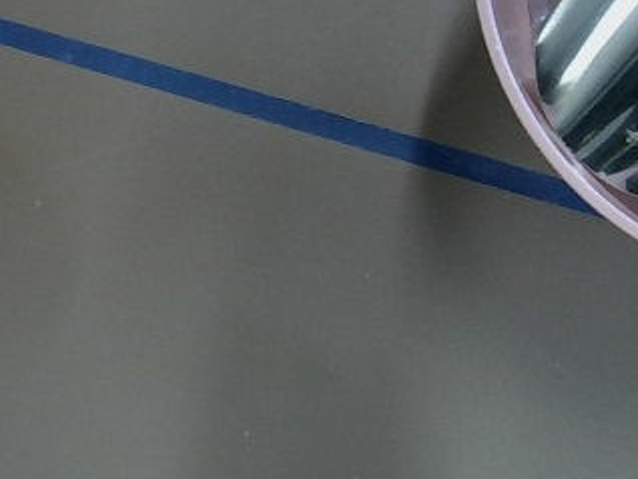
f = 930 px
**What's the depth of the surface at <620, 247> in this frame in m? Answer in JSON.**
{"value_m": 0.340}

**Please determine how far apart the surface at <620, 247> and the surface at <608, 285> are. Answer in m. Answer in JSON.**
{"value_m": 0.015}

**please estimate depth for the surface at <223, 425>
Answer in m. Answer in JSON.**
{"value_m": 0.363}

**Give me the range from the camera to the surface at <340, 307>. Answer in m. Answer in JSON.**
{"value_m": 0.357}

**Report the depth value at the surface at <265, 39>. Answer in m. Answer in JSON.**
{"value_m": 0.363}

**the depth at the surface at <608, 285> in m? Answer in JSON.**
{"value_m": 0.341}

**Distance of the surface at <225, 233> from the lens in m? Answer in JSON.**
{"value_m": 0.364}

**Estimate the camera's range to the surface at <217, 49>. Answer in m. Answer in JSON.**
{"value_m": 0.366}

